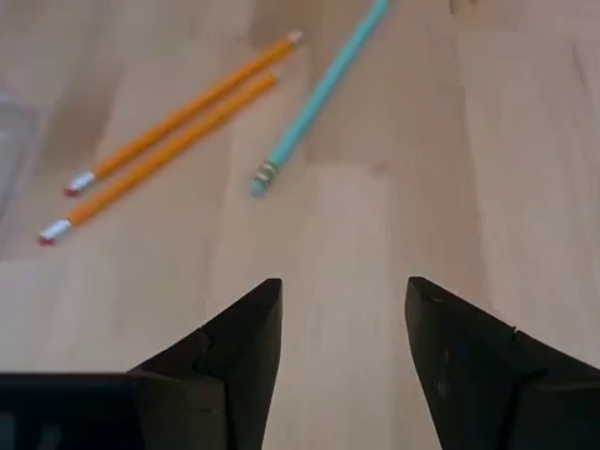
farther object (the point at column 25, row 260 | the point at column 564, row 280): point at column 25, row 260
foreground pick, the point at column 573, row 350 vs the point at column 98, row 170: point at column 573, row 350
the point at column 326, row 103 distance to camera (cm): 25.3
